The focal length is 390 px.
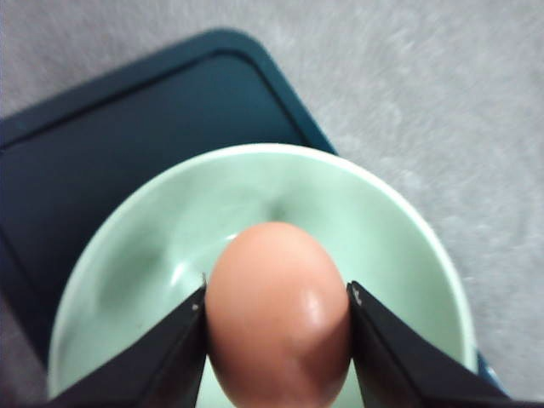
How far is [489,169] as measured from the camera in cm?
23.0

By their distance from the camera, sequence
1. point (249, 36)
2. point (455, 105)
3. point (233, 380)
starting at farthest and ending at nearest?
1. point (455, 105)
2. point (249, 36)
3. point (233, 380)

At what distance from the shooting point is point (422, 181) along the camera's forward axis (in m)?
0.219

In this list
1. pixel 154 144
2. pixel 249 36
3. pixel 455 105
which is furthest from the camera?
pixel 455 105

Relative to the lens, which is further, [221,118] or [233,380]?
[221,118]

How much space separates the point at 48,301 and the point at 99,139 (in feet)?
0.253

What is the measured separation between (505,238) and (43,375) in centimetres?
24.0

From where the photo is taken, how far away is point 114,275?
0.134m

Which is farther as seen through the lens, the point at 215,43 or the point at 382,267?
the point at 215,43

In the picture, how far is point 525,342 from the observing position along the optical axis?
0.205 m

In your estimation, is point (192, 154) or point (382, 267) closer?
point (382, 267)

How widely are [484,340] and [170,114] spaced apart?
201 millimetres

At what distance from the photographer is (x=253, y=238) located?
0.118 m

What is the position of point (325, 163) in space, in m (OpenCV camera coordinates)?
(0.020, -0.015, 0.144)

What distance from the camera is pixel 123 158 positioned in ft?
0.624

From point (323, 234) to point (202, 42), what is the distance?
123 millimetres

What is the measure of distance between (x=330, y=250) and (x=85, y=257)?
10.0cm

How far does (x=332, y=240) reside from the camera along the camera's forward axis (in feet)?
0.561

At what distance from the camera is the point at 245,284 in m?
0.108

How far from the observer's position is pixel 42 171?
0.183 metres

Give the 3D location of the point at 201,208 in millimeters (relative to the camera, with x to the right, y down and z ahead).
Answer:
(-28, 2, 154)

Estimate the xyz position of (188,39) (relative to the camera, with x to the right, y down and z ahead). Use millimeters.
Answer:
(-45, -88, 209)
